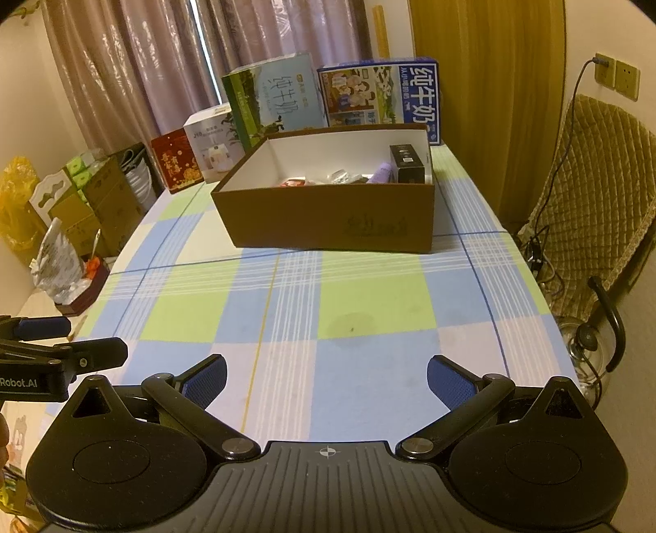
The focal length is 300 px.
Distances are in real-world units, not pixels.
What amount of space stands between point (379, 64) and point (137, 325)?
716 mm

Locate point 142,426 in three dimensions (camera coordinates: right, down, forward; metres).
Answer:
(-0.042, 0.033, 0.055)

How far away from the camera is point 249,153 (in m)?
0.551

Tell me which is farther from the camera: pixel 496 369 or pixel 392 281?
pixel 392 281

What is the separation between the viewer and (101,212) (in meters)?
1.040

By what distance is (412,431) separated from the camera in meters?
0.278

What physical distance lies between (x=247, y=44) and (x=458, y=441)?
1661 mm

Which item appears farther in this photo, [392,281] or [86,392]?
[392,281]

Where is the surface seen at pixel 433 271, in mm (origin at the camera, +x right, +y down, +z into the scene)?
(150, -17, 416)

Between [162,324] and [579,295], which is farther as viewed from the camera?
[579,295]

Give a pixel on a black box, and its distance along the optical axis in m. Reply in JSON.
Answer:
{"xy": [407, 164], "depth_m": 0.452}

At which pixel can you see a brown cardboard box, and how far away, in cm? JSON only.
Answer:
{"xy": [328, 217], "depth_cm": 43.2}

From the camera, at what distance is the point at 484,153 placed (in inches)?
31.04

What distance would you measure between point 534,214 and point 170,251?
1.065m

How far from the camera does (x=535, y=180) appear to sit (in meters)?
0.839

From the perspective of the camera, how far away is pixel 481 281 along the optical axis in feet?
1.273

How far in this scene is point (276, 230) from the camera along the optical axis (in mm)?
475

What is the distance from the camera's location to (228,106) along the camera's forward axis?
24.39 inches

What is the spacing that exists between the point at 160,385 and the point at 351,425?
256 millimetres
